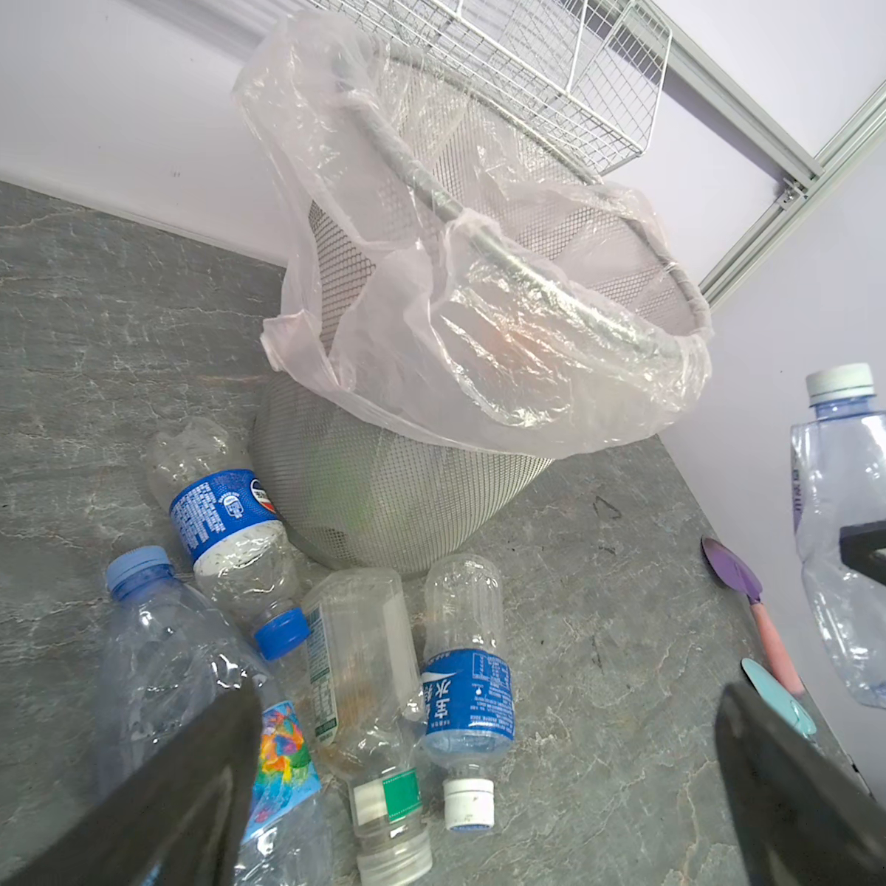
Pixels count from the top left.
Toward which side of the frame must the blue label at pixel column 468, row 690 be moved to get to the colourful label at pixel column 286, row 783? Choose left or right.
1) right
2) left
Answer: 2)
Is the blue label at pixel column 468, row 690 narrow enough to fit in a gripper that opens to 3.4 centimeters?
1) No
2) Yes
Answer: 1)
